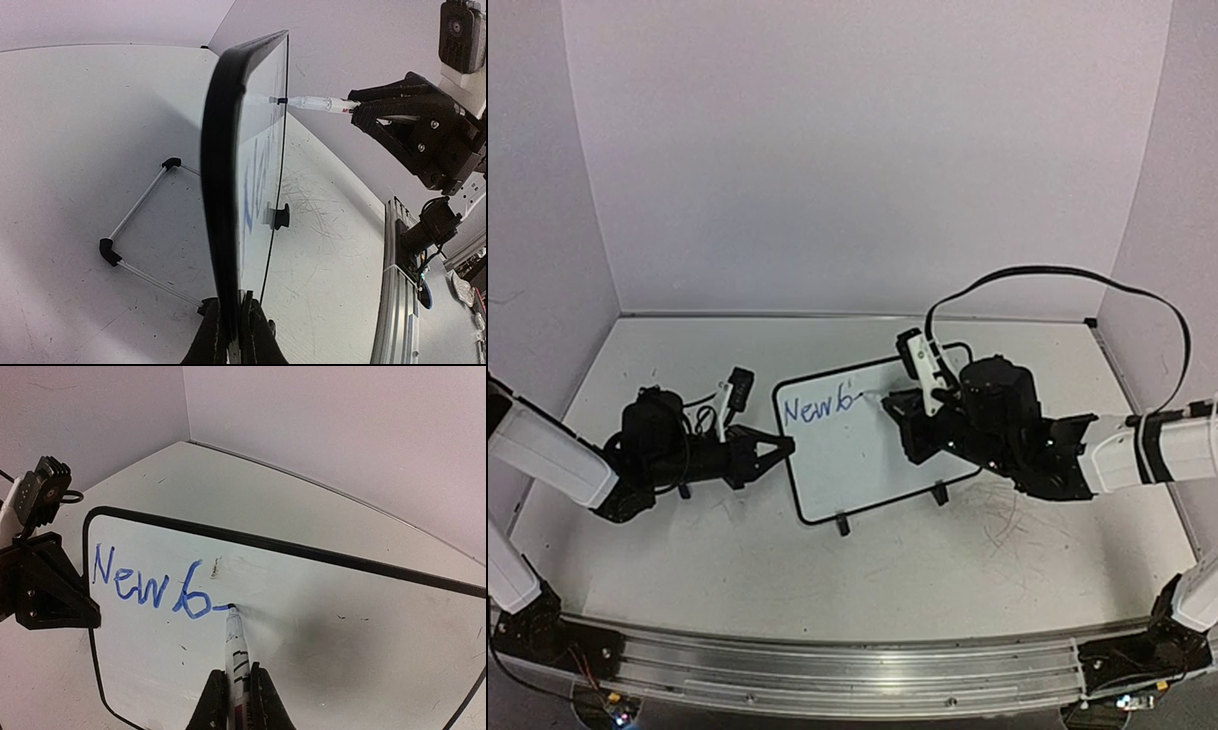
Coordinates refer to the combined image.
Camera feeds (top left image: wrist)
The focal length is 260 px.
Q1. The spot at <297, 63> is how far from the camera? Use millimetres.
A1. 668 millimetres

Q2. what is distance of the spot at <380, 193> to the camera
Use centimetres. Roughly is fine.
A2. 66 centimetres

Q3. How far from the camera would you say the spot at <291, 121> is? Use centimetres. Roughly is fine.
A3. 66 centimetres

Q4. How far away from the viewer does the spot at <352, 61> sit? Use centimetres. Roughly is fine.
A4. 60 centimetres

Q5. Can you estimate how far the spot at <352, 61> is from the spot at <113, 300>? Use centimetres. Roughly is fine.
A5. 72 centimetres

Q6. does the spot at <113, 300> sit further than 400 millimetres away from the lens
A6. no

